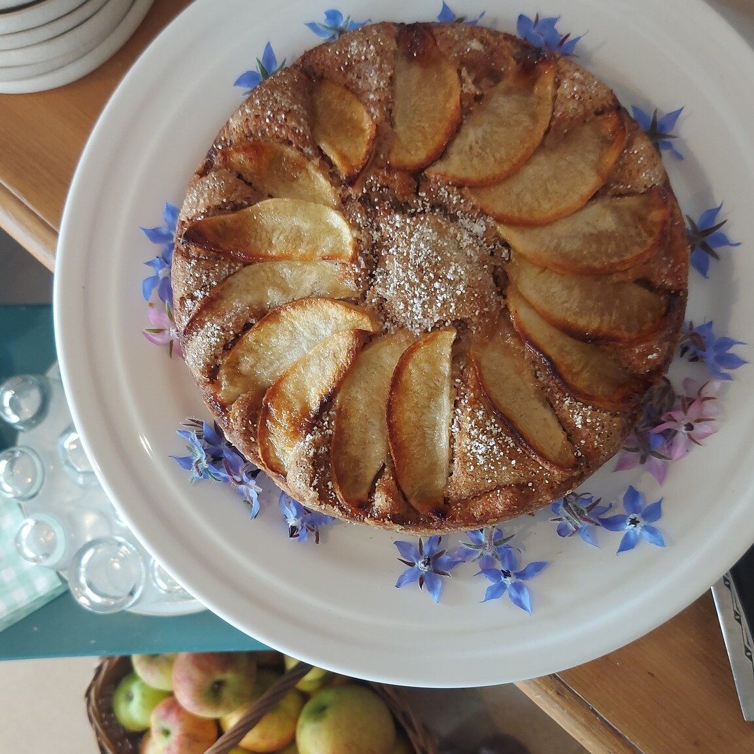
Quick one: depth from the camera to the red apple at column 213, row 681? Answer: About 73.5 centimetres.
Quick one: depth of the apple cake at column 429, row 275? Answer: About 51.1 centimetres.
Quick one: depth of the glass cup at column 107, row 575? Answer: About 68.7 centimetres.
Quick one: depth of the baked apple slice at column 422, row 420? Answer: About 51.1 centimetres.
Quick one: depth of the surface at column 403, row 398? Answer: About 50.6 centimetres.
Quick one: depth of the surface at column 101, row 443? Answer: About 55.8 centimetres.
